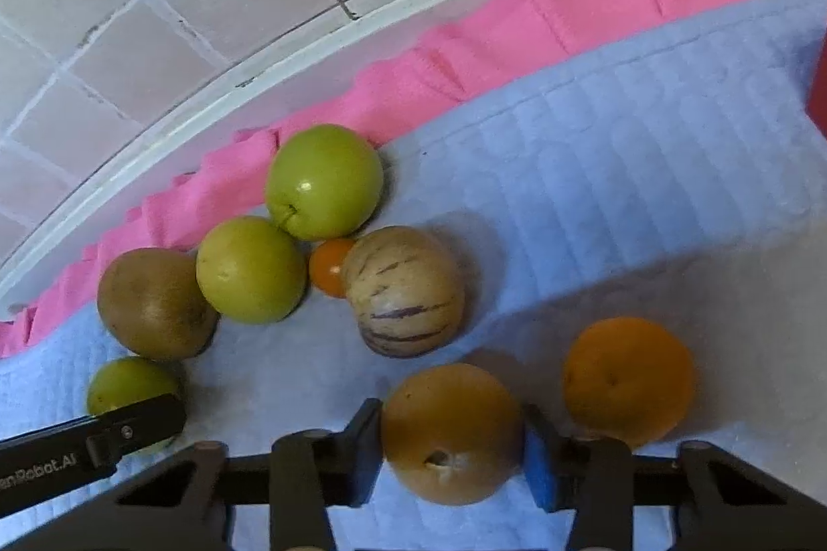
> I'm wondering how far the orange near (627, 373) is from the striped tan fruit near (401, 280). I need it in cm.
About 7.4 cm.
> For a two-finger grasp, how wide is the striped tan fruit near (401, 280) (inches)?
About 1.5 in.
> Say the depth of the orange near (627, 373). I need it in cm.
About 13.3 cm.
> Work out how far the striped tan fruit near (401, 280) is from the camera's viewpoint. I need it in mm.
About 156 mm.
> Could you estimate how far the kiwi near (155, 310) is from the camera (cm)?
About 19.4 cm.
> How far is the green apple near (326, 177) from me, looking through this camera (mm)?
About 182 mm.
